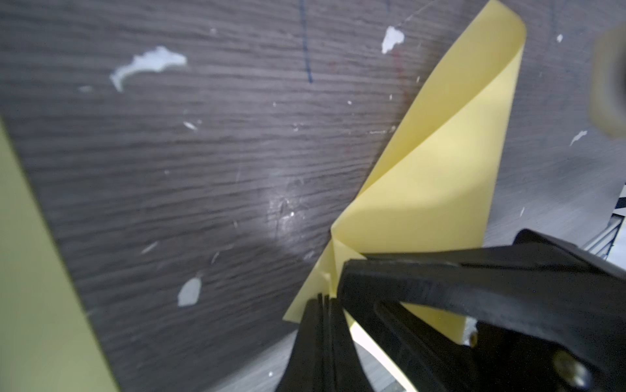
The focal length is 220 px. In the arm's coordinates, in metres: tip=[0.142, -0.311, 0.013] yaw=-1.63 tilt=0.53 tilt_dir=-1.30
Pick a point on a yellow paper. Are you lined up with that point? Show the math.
Yellow paper: pixel (66, 354)
Going straight down, the gripper lands at: (314, 313)
Offset right in the image ≈ -0.073 m
Offset up in the image ≈ 0.022 m (measured in the arm's xy plane; from this camera angle, the point appears below the landing spot)
Image right, in the arm's axes = (cos(yaw), sin(yaw)) = (cos(-1.63), sin(-1.63)) = (-0.059, -0.998)
Image up, in the arm's axes = (-sin(yaw), cos(yaw)) = (0.998, -0.059)
Move = offset right × image right + offset up × image up = -0.073 × (-0.059, -0.998) + 0.022 × (0.998, -0.059) = (0.026, 0.072) m
Goal = tip + move = (0.142, -0.311) + (0.026, 0.072) = (0.168, -0.239) m
Length of the move = √(0.026² + 0.072²) = 0.077 m
Lined up (within 0.02 m)? 0.077 ≥ 0.02, so no
